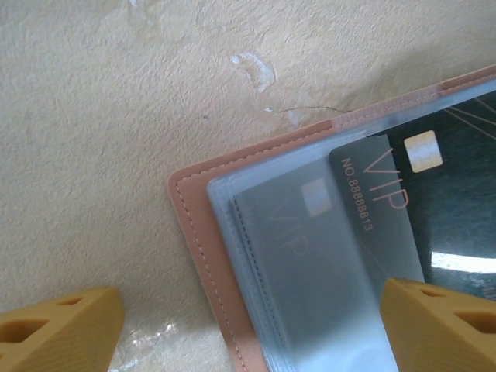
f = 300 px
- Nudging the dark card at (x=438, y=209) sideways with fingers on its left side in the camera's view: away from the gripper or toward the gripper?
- Away from the gripper.
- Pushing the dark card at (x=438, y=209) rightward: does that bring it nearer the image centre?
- No.
